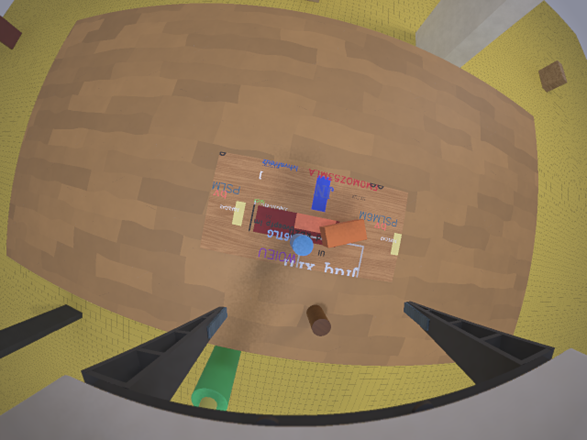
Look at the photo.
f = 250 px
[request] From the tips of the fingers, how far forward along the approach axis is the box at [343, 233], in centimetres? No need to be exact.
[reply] 32 centimetres more.
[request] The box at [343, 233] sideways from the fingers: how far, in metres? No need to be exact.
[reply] About 0.07 metres to the right.
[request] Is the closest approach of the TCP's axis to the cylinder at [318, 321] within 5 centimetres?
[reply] nope
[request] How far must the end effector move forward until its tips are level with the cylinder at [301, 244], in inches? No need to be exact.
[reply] 11 inches ahead.
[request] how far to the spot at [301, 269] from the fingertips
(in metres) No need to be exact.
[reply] 0.37 metres away.
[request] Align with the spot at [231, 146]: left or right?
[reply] Easy: left.
